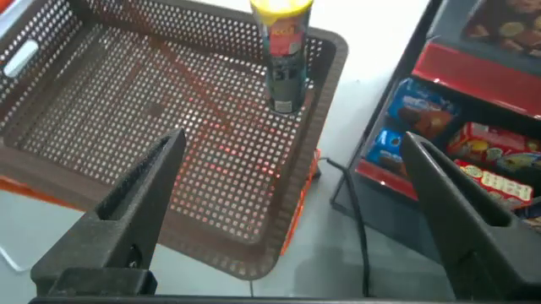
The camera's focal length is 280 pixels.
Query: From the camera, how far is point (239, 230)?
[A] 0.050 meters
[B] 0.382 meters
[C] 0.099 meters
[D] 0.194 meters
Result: [B]
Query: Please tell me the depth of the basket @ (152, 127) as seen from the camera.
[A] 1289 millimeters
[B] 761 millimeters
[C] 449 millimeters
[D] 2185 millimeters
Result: [C]
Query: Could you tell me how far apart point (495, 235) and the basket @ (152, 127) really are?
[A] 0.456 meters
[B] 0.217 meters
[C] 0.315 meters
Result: [A]
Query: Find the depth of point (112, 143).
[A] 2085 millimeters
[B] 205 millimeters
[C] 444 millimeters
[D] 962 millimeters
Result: [C]
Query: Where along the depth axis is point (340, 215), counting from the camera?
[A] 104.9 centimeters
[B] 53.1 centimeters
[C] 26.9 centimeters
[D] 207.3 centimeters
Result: [A]
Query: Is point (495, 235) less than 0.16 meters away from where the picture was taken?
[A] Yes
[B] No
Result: [A]
